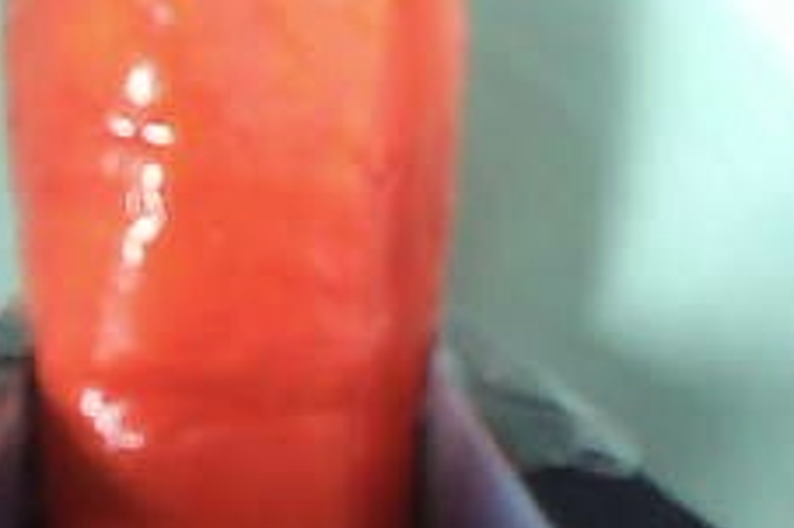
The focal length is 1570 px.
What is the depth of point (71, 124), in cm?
11.8
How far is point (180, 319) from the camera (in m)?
0.11
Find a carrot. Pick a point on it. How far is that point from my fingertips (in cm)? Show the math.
Where the fingertips would meet: pixel (229, 351), depth ≈ 13.4 cm
Carrot: pixel (236, 229), depth ≈ 11.4 cm
Forward = object depth − fingertip depth = 11.4 − 13.4 = -2.0 cm
Right of the fingertips ≈ 0.1 cm
Down from the fingertips ≈ -1.3 cm
Straight-line distance = √(forward² + right² + down²) = √((-2.0)² + 0.1² + (-1.3)²) = 2.4 cm
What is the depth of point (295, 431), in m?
0.11
